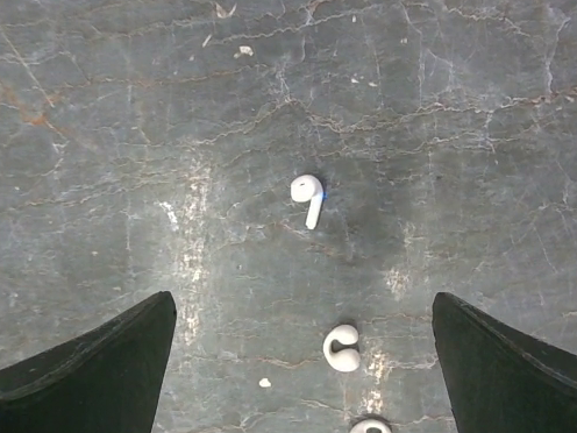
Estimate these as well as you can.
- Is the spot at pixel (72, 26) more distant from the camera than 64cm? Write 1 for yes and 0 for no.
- 0
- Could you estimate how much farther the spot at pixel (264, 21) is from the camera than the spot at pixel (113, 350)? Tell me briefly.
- 16cm more distance.
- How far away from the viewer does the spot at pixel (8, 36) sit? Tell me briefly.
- About 28cm.
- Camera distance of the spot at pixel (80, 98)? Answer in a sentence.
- It's roughly 28cm from the lens.
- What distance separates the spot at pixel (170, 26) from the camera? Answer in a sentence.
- The camera is 27cm from the spot at pixel (170, 26).
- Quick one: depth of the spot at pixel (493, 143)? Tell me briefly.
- 25cm.
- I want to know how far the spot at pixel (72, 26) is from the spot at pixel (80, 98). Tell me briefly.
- Around 4cm, point to point.
